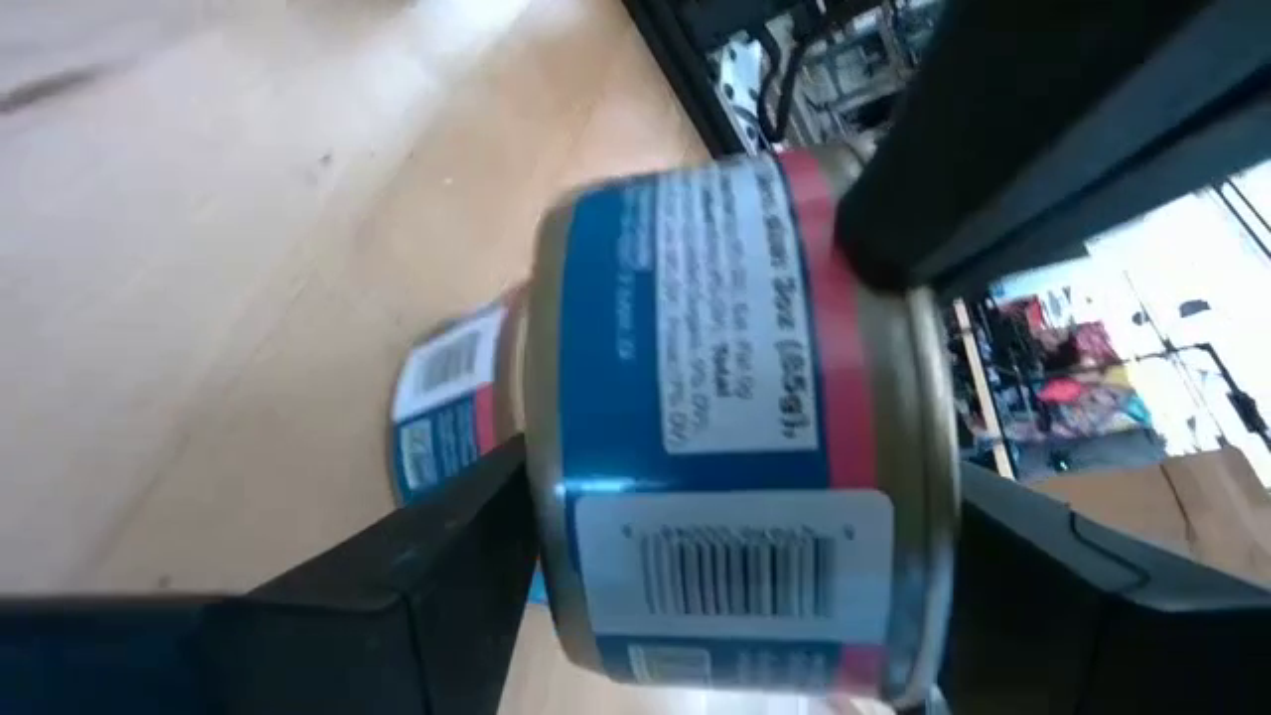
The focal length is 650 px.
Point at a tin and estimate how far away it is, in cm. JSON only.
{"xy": [739, 394], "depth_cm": 7.2}
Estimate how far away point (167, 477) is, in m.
0.107
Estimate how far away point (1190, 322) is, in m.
3.160
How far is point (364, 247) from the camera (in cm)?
15.6
